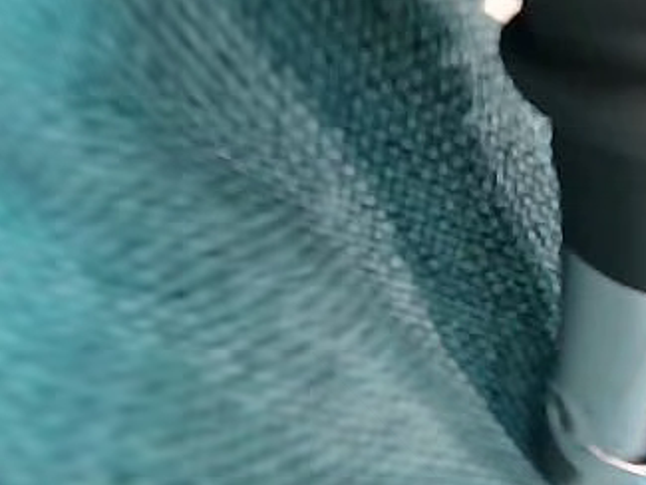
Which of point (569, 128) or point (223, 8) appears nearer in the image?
point (569, 128)

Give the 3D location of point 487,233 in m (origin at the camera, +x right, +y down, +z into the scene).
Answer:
(0.025, -0.001, 0.090)

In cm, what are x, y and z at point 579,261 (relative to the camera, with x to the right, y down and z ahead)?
(3.0, 0.2, 6.6)

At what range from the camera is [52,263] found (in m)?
0.07

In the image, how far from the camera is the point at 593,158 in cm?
5.6

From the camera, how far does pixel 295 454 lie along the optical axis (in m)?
0.07

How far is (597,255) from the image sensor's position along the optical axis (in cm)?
6.2

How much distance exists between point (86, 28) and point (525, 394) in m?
0.08

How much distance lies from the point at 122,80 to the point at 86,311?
0.091 ft

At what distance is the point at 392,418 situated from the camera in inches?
3.14

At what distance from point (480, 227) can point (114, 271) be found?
50 millimetres

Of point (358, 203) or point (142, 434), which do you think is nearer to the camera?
point (142, 434)

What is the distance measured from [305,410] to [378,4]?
0.06 metres

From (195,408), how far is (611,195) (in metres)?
0.05

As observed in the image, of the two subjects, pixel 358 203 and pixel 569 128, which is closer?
pixel 569 128

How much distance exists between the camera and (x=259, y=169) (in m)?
0.08

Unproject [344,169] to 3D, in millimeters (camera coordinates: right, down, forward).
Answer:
(3, -10, 87)

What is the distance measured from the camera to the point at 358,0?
0.278ft

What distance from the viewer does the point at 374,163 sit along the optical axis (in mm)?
88

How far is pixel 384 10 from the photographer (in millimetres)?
86
